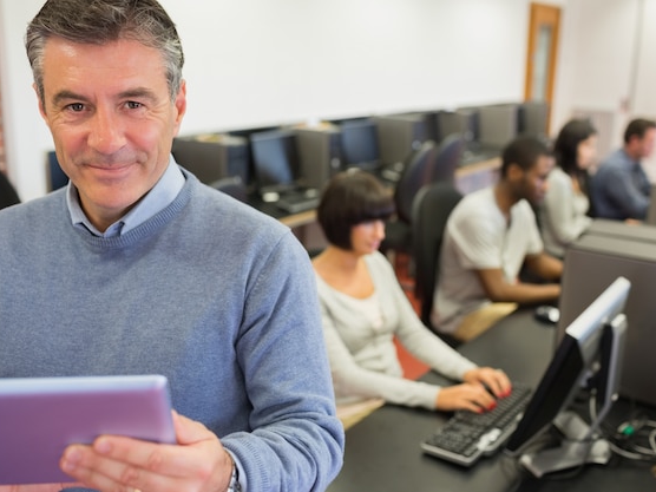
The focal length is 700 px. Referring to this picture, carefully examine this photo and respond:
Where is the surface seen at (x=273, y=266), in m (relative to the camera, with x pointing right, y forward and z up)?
(-0.07, 0.93, -0.03)

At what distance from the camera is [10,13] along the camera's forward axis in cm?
307

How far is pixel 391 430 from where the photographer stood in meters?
1.61

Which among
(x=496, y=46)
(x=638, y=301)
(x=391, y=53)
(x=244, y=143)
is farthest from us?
(x=496, y=46)

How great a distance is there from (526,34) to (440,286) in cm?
590

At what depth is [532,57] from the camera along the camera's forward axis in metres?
7.96

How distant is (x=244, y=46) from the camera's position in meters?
4.38

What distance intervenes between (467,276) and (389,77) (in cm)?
350

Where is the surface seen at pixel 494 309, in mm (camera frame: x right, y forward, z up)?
(630, 2637, -240)

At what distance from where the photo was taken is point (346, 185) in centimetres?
203

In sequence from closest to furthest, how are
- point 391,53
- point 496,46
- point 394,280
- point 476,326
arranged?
point 394,280 → point 476,326 → point 391,53 → point 496,46

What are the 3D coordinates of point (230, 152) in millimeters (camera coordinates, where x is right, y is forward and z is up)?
(-535, 3840, 512)

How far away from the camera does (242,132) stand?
4.26 metres

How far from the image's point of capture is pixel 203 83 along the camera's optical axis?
4145 millimetres

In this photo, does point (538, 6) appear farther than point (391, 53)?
Yes

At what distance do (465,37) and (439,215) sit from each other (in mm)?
4519

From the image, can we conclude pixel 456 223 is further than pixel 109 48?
Yes

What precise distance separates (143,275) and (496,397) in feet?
3.56

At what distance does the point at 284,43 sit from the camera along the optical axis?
4.68 m

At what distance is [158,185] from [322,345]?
32cm

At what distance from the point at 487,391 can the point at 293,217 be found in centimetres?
214

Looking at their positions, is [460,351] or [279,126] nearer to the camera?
[460,351]

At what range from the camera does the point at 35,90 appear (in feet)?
3.10
